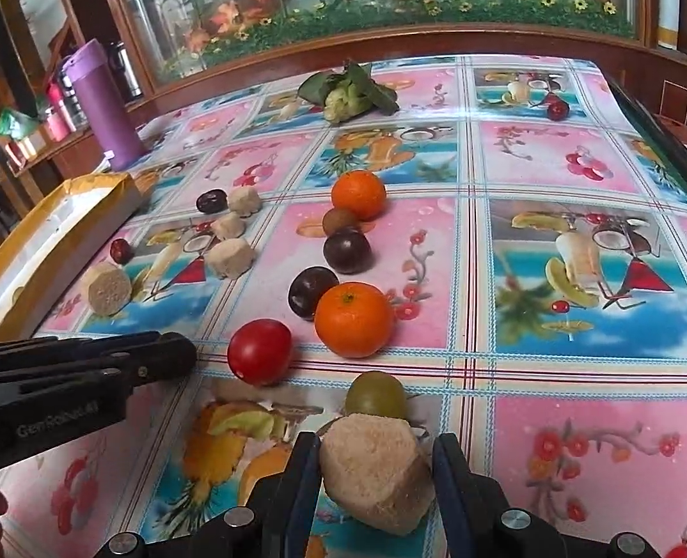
> From where the camera is, is the spot at (373, 511) the more distant one compared to the spot at (455, 276)?
No.
> From where the camera is, is the spot at (456, 345) the more distant one compared to the spot at (78, 159)?
No.
> From where the camera is, is the spot at (307, 274) the more distant one compared to the spot at (586, 87)?
No.
> How far from the spot at (307, 274) is the spot at (456, 345) (m)?
Roughly 0.080m in a straight line.
> How far is the spot at (373, 511) from the spot at (455, 276) (m)?
Just about 0.139m.
